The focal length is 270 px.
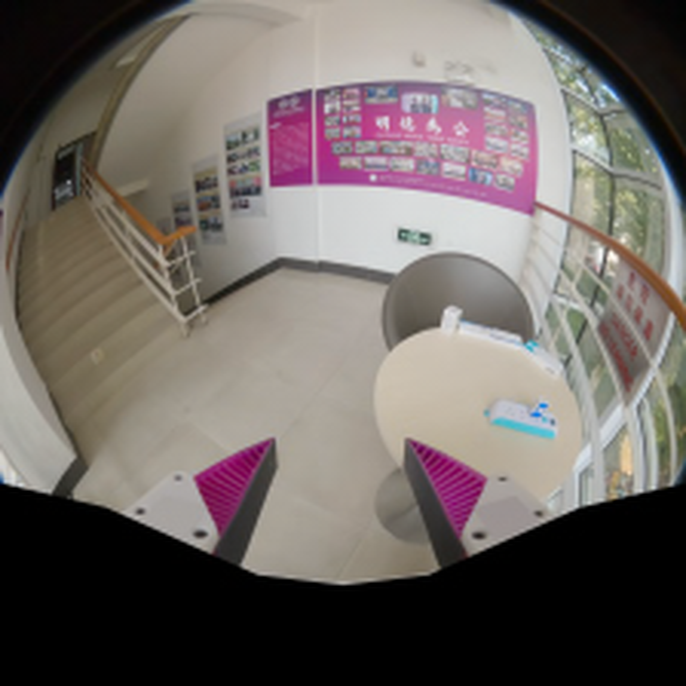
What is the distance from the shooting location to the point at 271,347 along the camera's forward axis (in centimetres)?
204.4

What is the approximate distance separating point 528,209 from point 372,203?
153.4 centimetres

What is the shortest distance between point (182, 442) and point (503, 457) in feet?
5.228

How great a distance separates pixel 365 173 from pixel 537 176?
1.661 metres

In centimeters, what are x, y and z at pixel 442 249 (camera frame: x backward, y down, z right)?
(-236.3, -89.3, 95.8)

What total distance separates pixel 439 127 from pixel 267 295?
95.37 inches

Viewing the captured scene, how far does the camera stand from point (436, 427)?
527 mm

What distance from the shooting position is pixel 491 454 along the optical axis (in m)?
0.454

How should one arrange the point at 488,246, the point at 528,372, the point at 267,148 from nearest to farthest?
the point at 528,372 → the point at 488,246 → the point at 267,148

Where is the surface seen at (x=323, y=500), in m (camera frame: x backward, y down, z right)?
(-1.113, 0.754, -0.096)

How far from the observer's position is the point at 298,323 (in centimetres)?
230.4

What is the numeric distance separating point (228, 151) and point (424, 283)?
318.9cm

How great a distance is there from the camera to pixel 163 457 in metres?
1.199

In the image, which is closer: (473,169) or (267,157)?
(473,169)

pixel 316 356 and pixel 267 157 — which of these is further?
pixel 267 157

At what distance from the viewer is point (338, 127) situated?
2011 millimetres

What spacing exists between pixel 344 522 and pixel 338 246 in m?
2.644

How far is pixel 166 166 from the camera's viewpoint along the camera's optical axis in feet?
10.203

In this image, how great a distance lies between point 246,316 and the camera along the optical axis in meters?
2.419

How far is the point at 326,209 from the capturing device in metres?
2.666

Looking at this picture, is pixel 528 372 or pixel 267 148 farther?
pixel 267 148

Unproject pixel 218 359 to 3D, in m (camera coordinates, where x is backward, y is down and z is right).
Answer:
(-1.923, 0.138, -0.964)

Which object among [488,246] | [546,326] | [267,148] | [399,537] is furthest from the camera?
[267,148]
